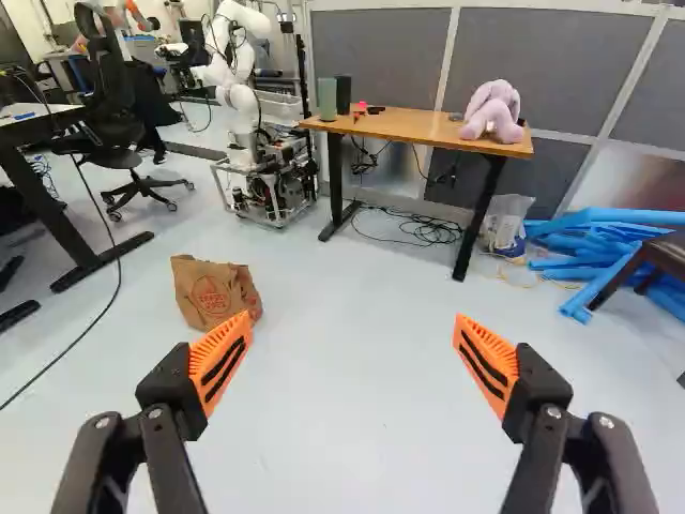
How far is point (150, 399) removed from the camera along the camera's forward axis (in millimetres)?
109

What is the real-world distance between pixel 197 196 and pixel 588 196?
9.254 feet

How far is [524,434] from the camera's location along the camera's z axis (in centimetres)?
10.9

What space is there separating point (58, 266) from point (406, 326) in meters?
2.09

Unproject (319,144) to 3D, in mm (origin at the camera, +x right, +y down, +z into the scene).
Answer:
(-246, -928, 1927)

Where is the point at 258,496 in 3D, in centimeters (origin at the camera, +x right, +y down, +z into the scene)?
(-27.4, 67.3, 73.5)

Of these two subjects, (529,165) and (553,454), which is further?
(529,165)

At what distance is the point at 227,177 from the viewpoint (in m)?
2.46

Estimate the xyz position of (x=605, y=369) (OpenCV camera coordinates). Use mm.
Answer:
(1043, 424, 1022)

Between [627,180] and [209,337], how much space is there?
80.86 inches

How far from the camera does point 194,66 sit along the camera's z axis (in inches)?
47.34

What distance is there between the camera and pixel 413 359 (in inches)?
42.21

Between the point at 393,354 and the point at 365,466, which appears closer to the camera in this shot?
the point at 365,466

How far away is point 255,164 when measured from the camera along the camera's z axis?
1.59 m

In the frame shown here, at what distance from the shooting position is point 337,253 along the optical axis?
160.7cm

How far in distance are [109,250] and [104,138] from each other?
0.74 m

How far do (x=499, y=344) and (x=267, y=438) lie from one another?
95.9 cm

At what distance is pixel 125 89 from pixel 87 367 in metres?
1.73

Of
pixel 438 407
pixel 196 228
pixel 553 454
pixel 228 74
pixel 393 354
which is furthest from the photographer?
pixel 196 228

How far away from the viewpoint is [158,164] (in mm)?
2772

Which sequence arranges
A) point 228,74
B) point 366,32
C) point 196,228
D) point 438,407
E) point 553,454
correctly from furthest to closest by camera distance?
point 196,228
point 366,32
point 228,74
point 438,407
point 553,454

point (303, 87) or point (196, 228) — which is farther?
point (196, 228)

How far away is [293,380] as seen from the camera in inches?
39.40
